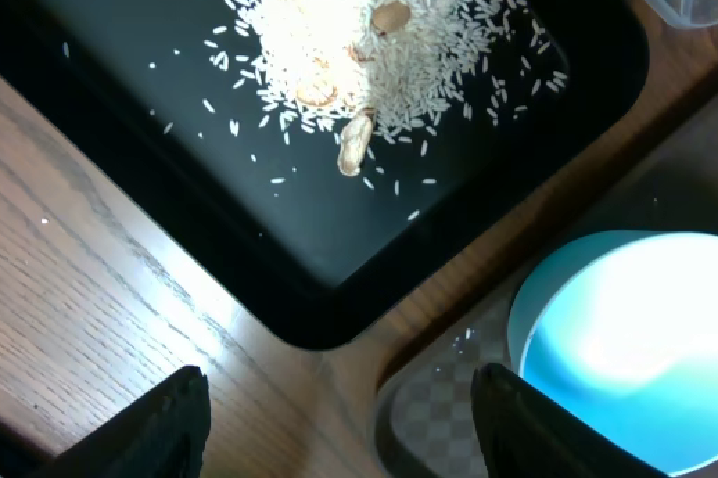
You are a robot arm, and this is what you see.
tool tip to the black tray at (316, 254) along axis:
12.6 cm
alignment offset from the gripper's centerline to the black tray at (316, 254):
1.0 cm to the left and 3.8 cm down
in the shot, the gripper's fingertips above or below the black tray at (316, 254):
below
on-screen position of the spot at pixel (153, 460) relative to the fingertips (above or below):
below
